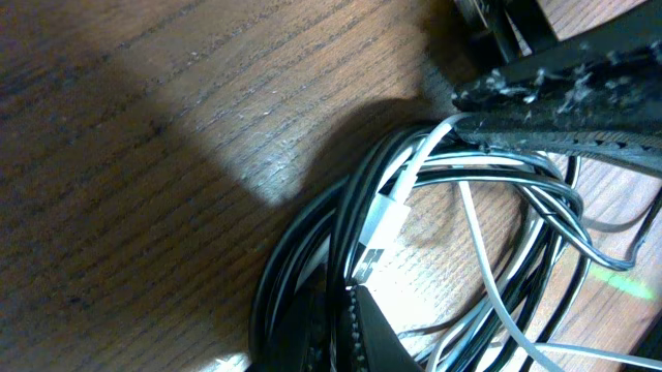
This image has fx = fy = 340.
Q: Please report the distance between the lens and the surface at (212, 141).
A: 0.073 metres
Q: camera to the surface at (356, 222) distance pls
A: 0.081 metres
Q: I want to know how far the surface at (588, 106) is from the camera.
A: 0.064 metres
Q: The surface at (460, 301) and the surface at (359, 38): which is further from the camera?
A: the surface at (460, 301)
